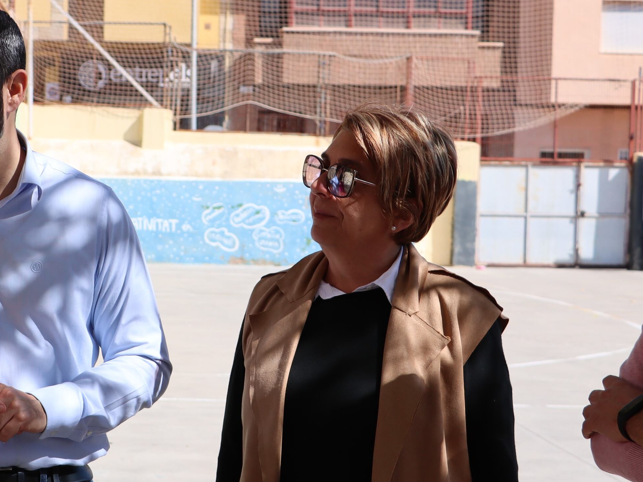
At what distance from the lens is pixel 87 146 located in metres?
25.9

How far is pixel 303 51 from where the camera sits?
3291 cm

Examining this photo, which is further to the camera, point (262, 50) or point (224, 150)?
point (262, 50)

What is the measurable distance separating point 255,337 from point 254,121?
32058 millimetres

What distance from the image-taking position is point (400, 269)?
2.81 meters

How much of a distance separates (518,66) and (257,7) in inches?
283

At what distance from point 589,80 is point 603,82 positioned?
3.46 m

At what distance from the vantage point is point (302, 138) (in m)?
27.2

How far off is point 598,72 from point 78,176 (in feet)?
118

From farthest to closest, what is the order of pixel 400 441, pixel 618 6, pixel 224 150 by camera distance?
pixel 618 6 > pixel 224 150 > pixel 400 441

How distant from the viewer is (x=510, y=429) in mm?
2754

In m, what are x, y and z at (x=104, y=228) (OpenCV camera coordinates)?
(-0.48, -0.03, 2.98)

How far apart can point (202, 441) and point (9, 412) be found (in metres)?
6.49

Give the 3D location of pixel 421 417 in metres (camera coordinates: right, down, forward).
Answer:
(0.19, 0.34, 2.65)

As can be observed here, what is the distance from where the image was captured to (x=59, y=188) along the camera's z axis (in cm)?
298

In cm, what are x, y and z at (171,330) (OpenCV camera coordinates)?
(-163, 97, 1457)

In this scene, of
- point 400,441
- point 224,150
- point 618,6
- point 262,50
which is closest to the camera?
point 400,441

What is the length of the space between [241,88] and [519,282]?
43.1 ft

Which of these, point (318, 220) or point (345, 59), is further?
point (345, 59)

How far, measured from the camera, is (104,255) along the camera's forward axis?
2.98m

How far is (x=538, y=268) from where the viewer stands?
26.6 metres

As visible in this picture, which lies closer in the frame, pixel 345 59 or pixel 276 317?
pixel 276 317

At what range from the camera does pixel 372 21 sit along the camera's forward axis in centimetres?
3664
